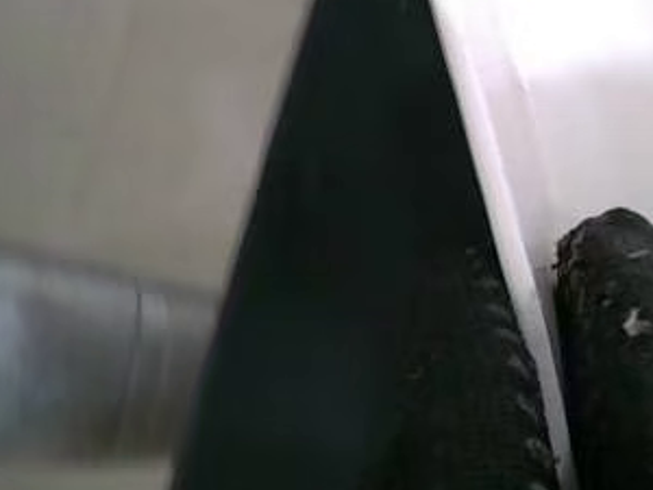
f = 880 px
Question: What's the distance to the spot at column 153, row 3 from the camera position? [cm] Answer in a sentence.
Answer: Looking through the camera, the spot at column 153, row 3 is about 91cm away.

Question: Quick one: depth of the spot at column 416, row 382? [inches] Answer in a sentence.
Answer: In camera coordinates, the spot at column 416, row 382 has a depth of 3in.

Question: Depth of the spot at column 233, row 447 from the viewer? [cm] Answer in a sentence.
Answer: The range from the camera to the spot at column 233, row 447 is 22cm.

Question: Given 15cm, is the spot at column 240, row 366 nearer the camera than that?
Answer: No.

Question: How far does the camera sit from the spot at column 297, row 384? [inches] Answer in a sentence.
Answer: The depth of the spot at column 297, row 384 is 8in.

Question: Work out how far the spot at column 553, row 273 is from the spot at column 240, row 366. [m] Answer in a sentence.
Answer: The vector from the spot at column 553, row 273 to the spot at column 240, row 366 has a length of 0.14m.

